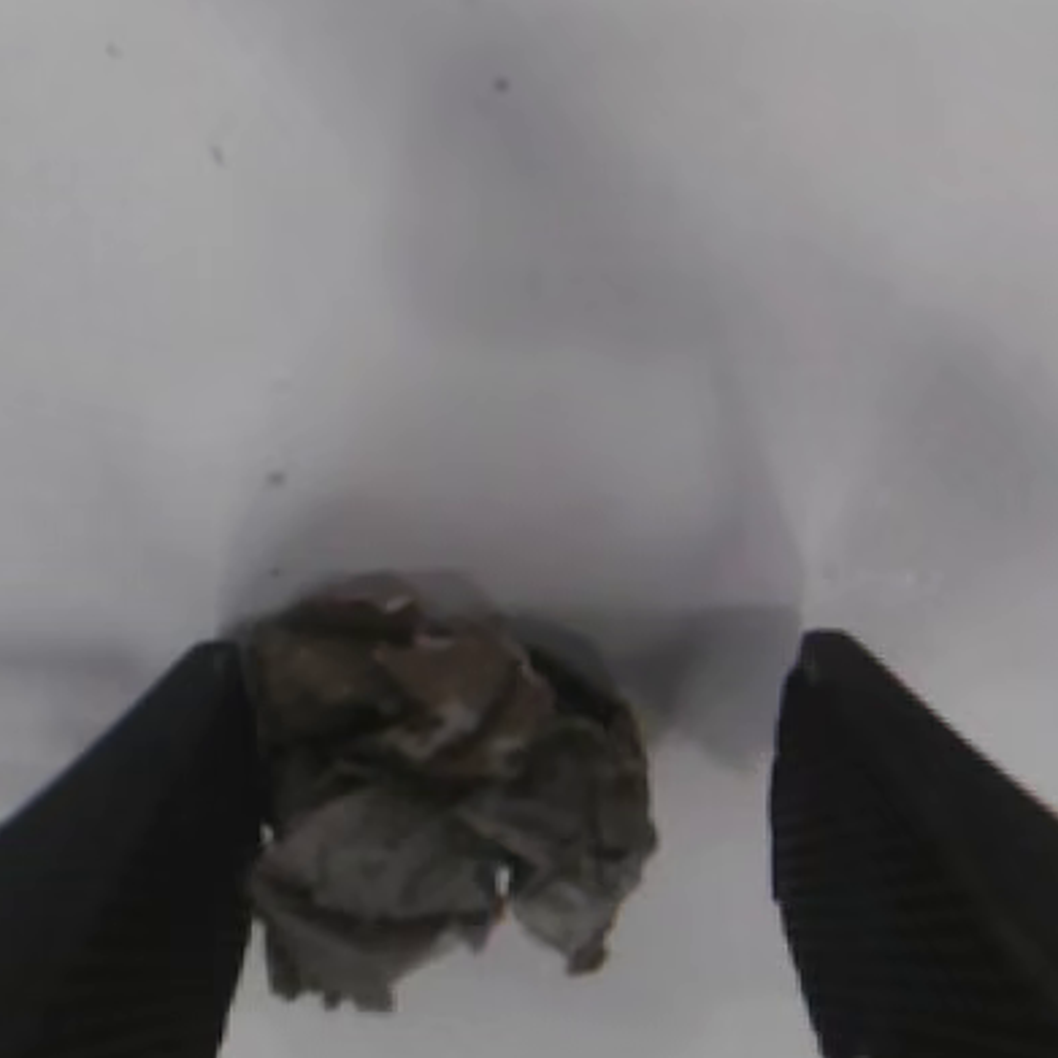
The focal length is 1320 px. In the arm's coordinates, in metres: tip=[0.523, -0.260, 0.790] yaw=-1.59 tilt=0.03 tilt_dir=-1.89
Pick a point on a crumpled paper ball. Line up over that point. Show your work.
Crumpled paper ball: pixel (437, 815)
Where the gripper would land: (509, 678)
Gap right in the image ≈ -0.007 m
Gap up in the image ≈ -0.001 m
Image right, in the arm's axes = (cos(yaw), sin(yaw)) = (cos(-1.59), sin(-1.59)) = (-0.019, -1.000)
Image up, in the arm's axes = (-sin(yaw), cos(yaw)) = (1.000, -0.019)
Move = gap right × image right + gap up × image up = -0.007 × (-0.019, -1.000) + (-0.001) × (1.000, -0.019) = (-0.001, 0.007) m
New position = tip + move = (0.523, -0.260) + (-0.001, 0.007) = (0.522, -0.253) m
Distance to move = √((-0.001)² + 0.007²) = 0.007 m
Lined up already (within 0.02 m)? 0.007 < 0.02, so yes
